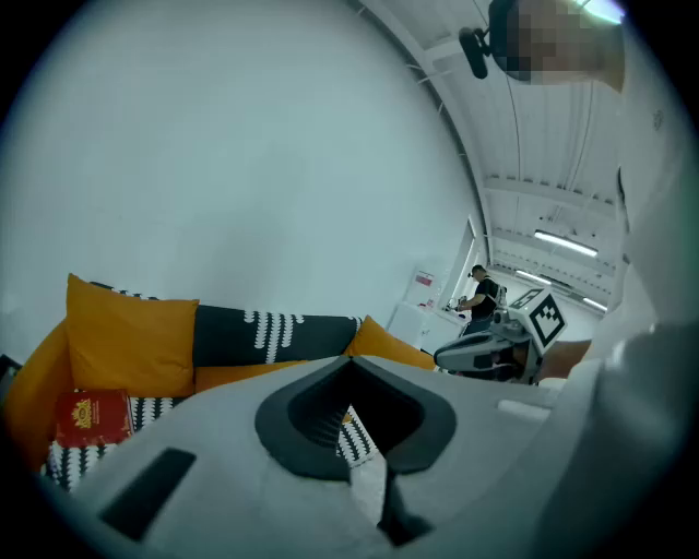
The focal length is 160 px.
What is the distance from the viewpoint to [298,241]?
771 millimetres

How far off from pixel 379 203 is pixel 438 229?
988 mm

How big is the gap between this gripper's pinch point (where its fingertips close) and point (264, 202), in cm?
73.6

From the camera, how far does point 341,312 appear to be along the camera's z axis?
1087mm

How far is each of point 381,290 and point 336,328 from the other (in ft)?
1.576

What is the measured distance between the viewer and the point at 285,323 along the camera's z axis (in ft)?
2.596

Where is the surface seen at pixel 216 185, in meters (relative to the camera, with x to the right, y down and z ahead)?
(-0.509, -0.351, 0.475)

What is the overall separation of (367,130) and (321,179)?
18.33 inches

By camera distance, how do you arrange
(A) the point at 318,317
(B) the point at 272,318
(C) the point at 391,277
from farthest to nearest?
1. (C) the point at 391,277
2. (A) the point at 318,317
3. (B) the point at 272,318

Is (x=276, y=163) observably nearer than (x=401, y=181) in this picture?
Yes

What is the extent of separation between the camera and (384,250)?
1179 mm

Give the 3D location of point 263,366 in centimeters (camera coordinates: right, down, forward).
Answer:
(-39.1, 40.2, 63.8)

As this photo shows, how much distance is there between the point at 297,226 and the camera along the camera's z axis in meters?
0.746

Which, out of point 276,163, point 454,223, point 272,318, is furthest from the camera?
point 454,223

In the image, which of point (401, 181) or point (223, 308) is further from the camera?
point (401, 181)

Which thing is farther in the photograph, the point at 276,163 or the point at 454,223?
the point at 454,223

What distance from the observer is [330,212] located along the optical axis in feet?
2.716

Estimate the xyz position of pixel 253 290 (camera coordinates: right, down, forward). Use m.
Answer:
(-0.449, 0.064, 0.698)

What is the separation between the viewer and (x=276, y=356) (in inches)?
29.57

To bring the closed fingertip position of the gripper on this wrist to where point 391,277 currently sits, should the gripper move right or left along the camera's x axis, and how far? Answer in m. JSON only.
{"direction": "right", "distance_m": 0.325}

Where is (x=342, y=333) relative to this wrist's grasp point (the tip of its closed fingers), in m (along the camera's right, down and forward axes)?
(-0.063, 0.316, 0.934)

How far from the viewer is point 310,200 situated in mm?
745

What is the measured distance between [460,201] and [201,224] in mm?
2551

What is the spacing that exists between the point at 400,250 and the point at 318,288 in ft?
2.457

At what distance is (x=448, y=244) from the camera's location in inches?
75.56

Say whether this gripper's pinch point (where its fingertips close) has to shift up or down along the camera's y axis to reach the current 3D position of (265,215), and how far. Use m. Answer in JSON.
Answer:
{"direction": "up", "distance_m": 0.320}

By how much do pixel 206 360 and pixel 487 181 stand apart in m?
3.338
